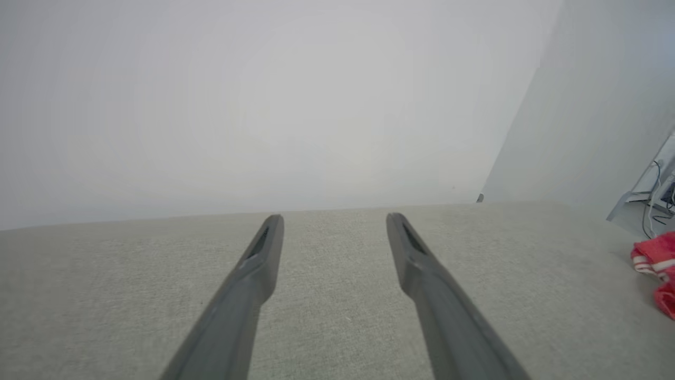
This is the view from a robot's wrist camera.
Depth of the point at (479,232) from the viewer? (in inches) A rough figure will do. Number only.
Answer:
14
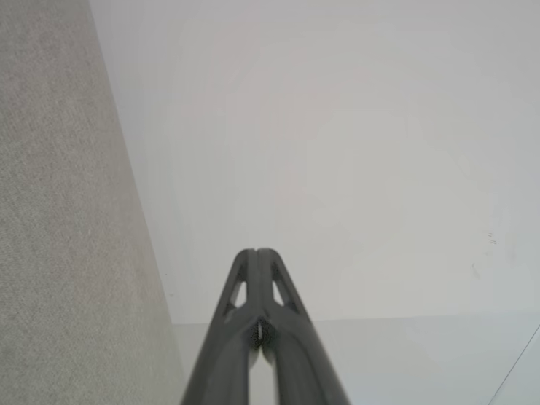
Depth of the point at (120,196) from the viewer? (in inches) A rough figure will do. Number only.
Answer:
14
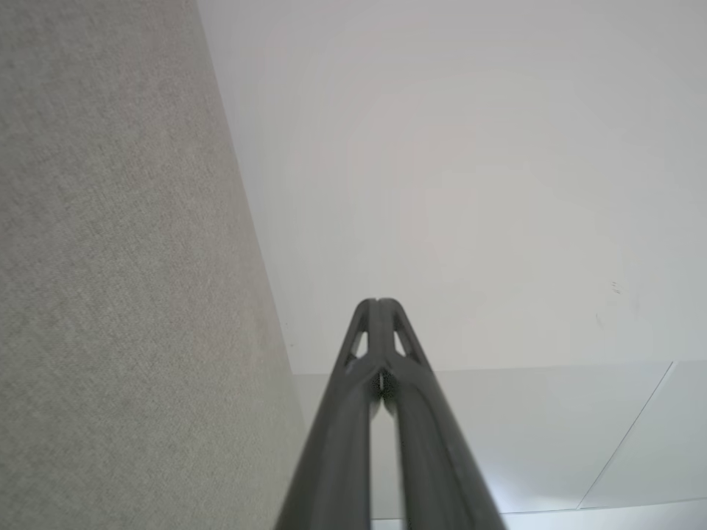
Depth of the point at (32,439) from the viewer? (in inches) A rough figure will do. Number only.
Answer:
6
